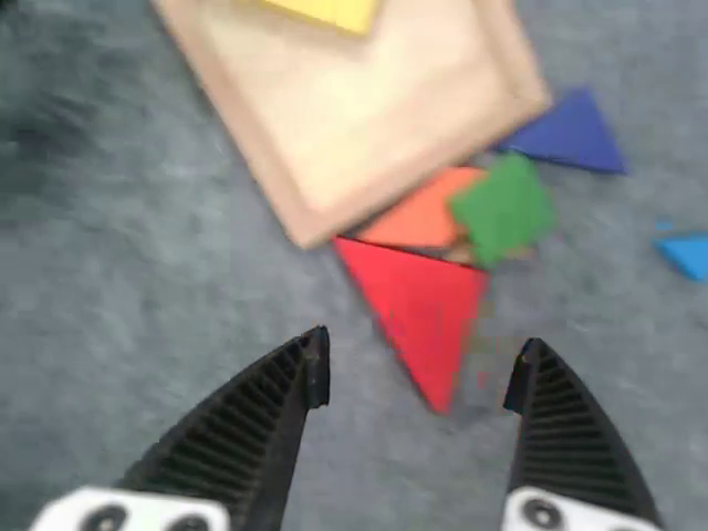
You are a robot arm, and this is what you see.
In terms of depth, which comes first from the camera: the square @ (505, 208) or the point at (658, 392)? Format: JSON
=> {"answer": "square @ (505, 208)"}
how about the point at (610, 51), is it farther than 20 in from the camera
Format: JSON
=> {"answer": false}
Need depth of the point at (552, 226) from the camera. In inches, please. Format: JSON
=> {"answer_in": 9.1}
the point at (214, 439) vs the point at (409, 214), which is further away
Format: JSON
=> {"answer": "point at (409, 214)"}
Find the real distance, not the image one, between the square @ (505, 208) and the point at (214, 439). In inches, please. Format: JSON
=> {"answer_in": 6.2}
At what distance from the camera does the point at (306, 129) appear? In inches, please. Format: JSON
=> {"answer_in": 8.2}
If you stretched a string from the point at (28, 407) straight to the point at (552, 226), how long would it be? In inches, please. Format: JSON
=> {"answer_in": 9.2}
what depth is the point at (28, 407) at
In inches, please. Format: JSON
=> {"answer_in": 7.7}
